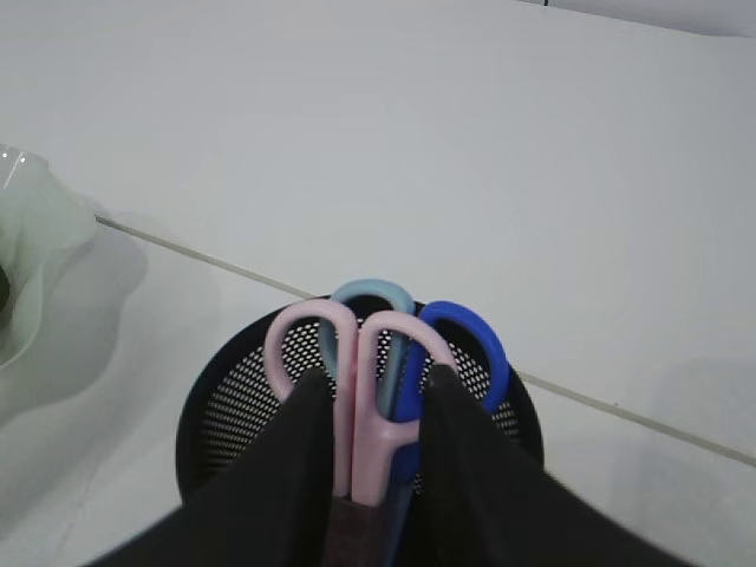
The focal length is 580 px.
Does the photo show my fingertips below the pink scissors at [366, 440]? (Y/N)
N.

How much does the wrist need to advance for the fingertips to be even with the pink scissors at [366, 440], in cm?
0.5

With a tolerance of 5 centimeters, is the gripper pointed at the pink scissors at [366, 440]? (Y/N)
Y.

